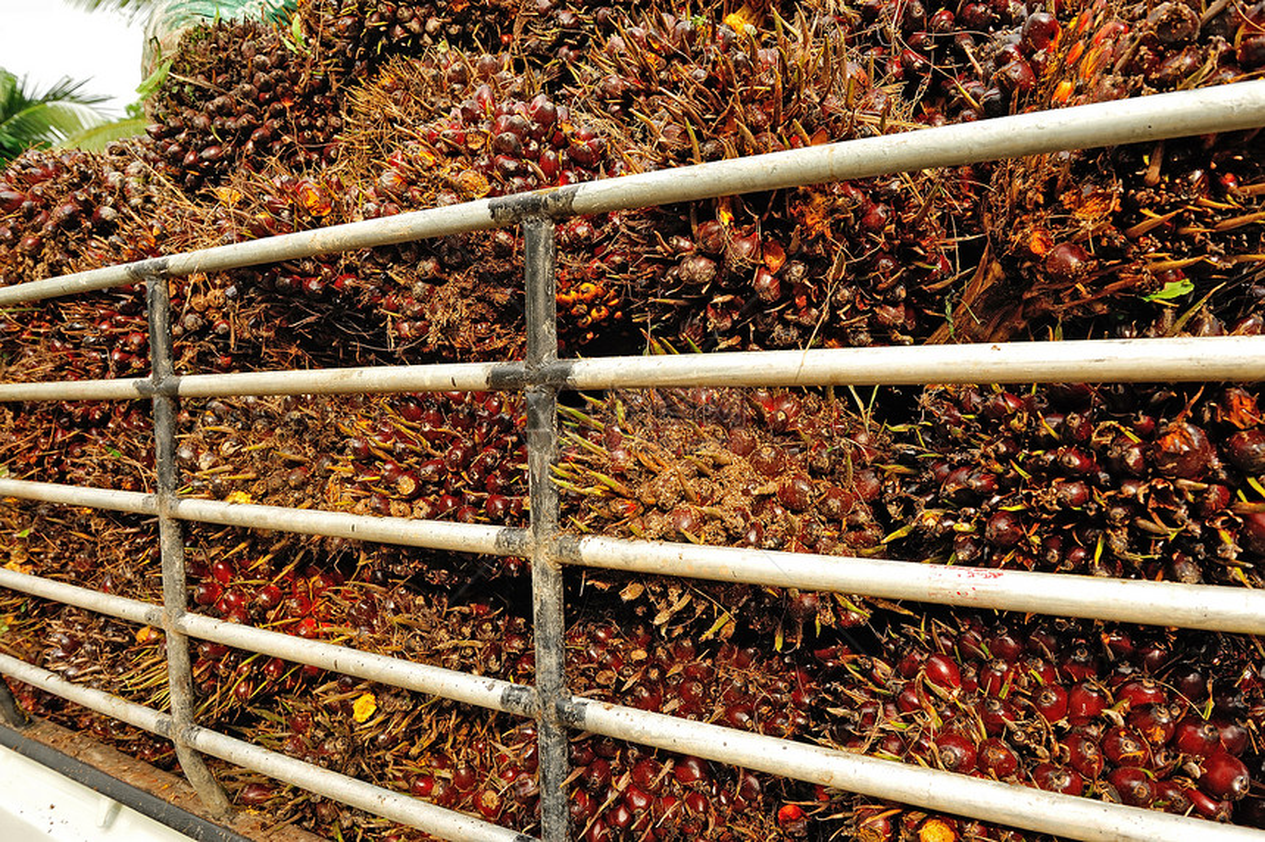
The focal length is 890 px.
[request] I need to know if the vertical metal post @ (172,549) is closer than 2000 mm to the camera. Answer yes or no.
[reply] Yes
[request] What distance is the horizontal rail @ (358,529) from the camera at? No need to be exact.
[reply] 36 in.
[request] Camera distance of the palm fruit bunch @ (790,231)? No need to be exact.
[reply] Roughly 31 in from the viewpoint.
